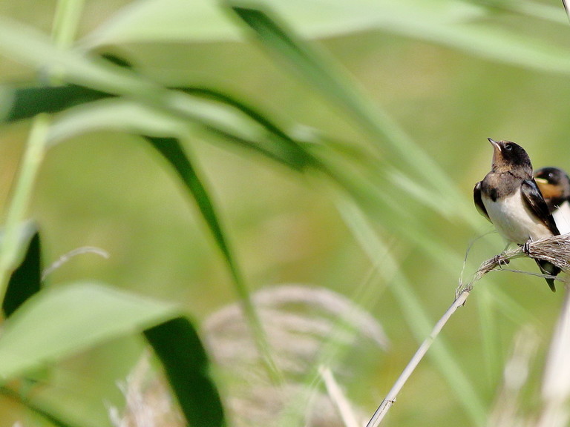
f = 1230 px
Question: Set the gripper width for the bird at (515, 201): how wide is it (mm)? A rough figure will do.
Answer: 56 mm

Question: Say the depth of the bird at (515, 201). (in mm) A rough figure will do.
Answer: 1150 mm

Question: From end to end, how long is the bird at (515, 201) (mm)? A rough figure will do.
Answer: 152 mm

